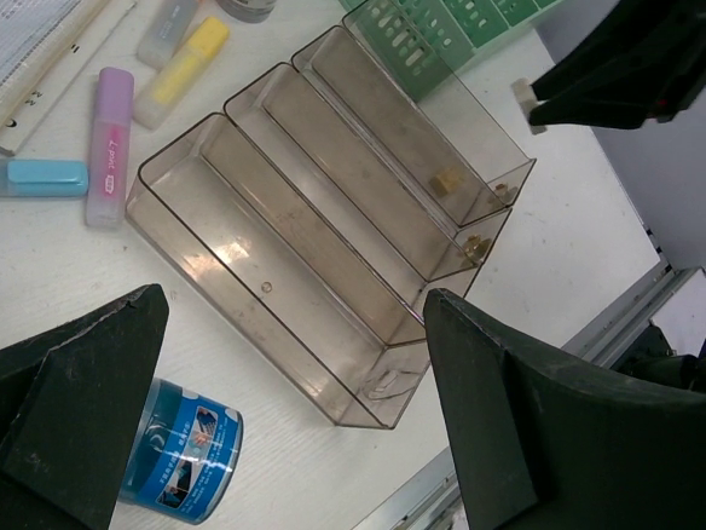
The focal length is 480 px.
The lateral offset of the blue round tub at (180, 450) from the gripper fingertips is 0.060 m to the left.
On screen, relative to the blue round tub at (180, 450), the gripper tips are higher.
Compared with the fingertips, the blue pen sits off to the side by 0.181 m to the left.
